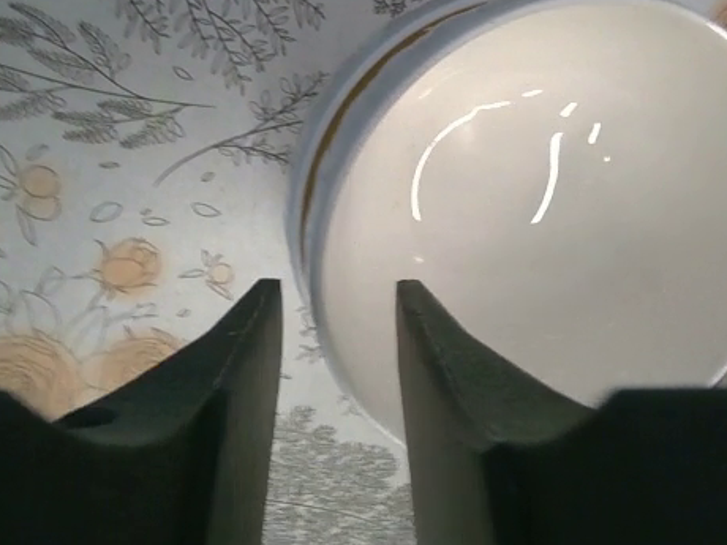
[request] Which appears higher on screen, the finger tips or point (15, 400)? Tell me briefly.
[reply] In the photo, the finger tips appear higher than point (15, 400).
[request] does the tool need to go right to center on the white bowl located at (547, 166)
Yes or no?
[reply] yes
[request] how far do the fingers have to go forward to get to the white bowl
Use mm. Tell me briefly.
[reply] 44 millimeters in the pointing direction.
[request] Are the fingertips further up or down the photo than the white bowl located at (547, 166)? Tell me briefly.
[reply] The fingertips are further down in the photo.
